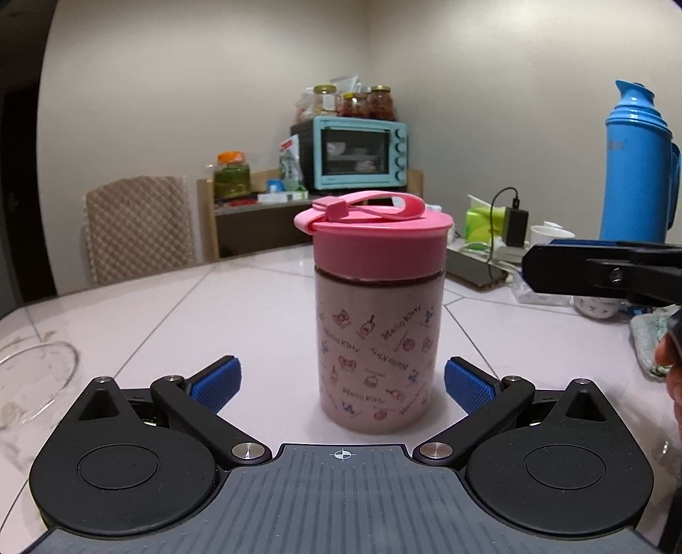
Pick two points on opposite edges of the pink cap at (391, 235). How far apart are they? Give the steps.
Actual size ≈ 7.2 cm
Edge pixels: (312, 235), (446, 235)
Size in the image = 446 − 312 = 134 px
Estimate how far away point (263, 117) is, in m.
1.193
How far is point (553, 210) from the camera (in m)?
0.796
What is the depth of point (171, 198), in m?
1.019
